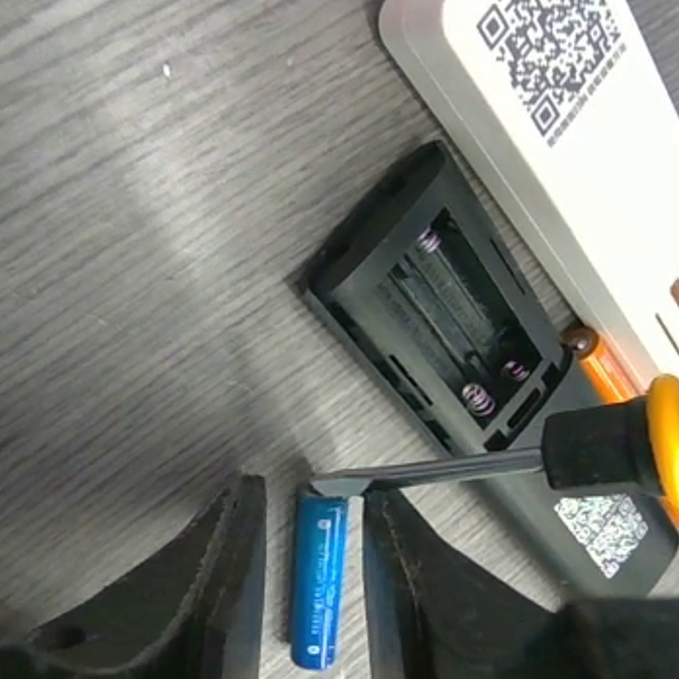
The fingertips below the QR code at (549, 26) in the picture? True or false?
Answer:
true
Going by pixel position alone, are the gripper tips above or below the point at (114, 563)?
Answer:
above
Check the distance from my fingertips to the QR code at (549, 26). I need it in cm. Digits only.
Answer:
9.4
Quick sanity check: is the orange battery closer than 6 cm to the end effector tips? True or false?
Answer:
false
